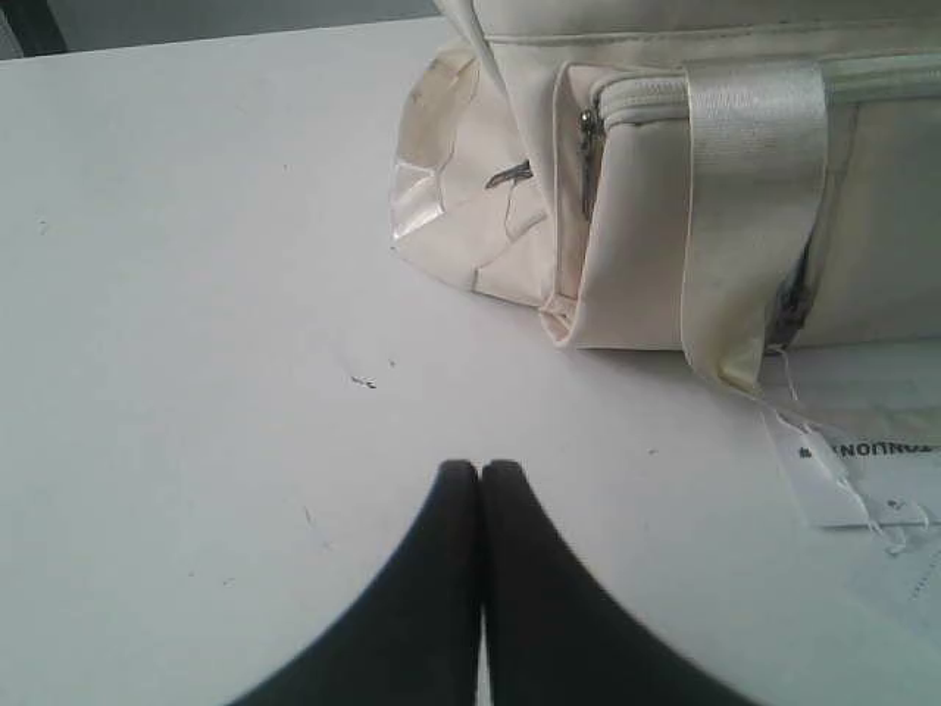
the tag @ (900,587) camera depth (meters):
0.232
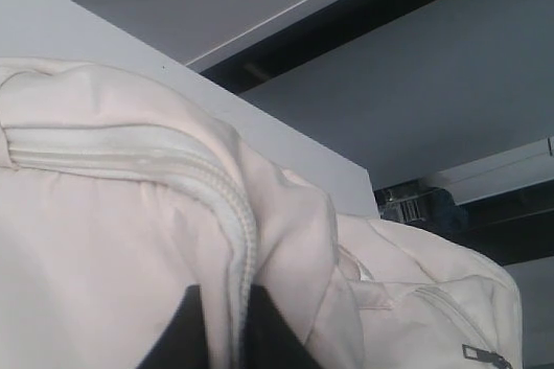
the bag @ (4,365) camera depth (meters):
0.198
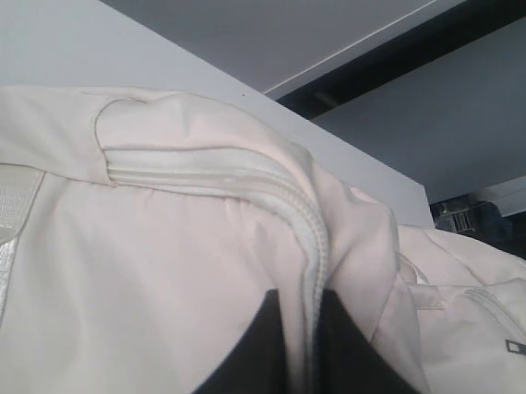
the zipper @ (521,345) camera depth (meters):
0.371
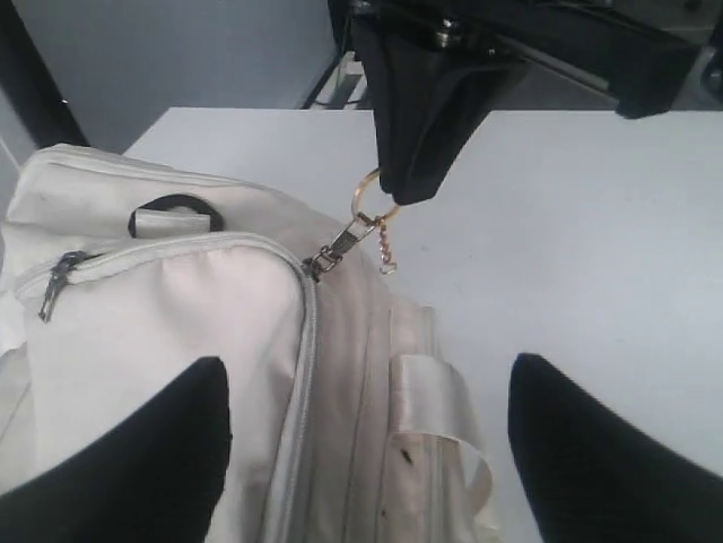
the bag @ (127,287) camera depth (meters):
0.269
